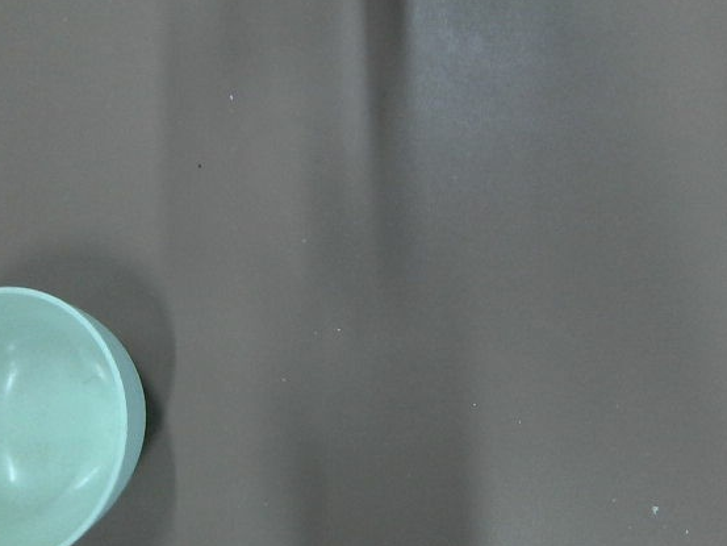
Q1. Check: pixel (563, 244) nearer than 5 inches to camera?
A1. nope

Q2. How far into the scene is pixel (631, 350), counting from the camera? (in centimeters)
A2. 31.0 centimeters

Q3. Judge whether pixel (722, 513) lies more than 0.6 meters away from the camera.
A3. nope

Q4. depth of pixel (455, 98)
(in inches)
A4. 13.5 inches

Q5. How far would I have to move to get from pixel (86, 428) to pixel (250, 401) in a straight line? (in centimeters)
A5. 9.4 centimeters

